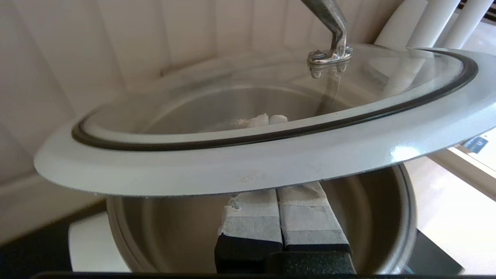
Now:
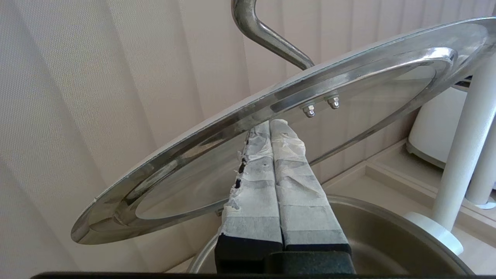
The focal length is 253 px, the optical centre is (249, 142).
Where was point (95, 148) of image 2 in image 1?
out of view
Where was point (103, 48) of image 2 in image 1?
out of view
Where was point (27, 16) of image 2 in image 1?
out of view
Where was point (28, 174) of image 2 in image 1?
out of view
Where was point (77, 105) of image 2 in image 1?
out of view
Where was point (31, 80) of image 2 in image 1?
out of view
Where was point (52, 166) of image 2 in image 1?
out of view
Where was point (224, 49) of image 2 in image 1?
out of view
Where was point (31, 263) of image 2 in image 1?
out of view
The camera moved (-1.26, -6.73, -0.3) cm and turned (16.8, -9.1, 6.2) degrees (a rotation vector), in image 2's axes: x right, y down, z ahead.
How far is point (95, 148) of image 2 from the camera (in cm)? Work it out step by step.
Match in image 1: out of view, so can't triangulate
Depth by eye ≈ 30.6 cm
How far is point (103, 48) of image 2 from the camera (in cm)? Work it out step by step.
Match in image 1: out of view, so can't triangulate
Depth by eye ≈ 27.3 cm
